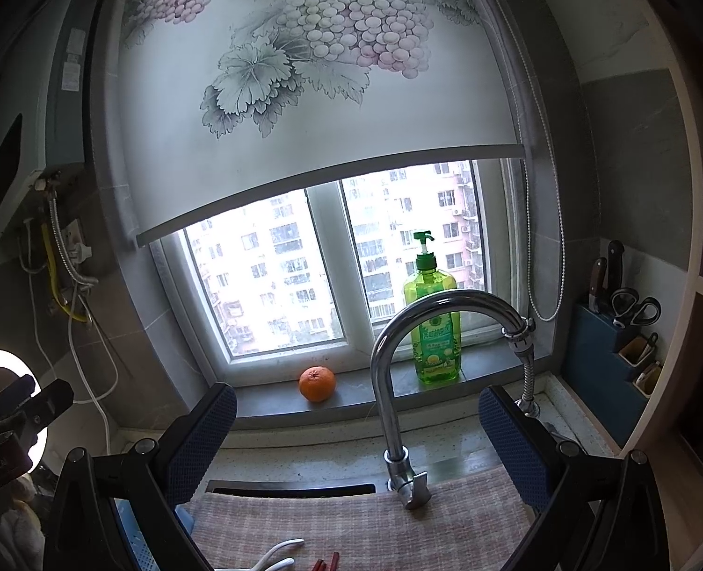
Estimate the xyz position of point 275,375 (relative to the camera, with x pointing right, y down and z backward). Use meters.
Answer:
(-0.175, 0.204, -0.621)

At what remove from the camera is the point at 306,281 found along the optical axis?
0.591 meters

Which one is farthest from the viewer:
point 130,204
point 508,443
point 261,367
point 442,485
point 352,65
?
point 261,367

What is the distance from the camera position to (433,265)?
18.29 inches

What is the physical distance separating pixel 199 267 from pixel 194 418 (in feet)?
1.892

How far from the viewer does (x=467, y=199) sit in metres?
0.560

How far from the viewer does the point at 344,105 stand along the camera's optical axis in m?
0.407

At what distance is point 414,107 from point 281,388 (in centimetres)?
61.8

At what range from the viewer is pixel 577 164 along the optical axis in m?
0.361

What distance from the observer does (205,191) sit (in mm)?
447

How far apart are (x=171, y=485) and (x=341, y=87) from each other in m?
0.515

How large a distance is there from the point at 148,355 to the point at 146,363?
1.05 inches

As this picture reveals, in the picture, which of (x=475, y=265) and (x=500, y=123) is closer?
(x=500, y=123)

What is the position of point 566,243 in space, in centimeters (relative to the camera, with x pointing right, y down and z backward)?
(38.1, -8.1, -40.6)

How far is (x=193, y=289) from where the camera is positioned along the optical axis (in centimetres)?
56.6

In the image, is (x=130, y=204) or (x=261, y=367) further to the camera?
(x=261, y=367)

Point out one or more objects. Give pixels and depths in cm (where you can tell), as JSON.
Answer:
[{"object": "blue knife block", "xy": [603, 346], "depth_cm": 35.1}, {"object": "green soap bottle", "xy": [432, 323]}, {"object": "chrome tap", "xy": [385, 397], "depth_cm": 31.5}, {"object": "cloth", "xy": [355, 519], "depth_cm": 32.1}, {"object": "window sill", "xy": [271, 404]}]

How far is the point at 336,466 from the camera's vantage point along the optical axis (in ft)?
1.543
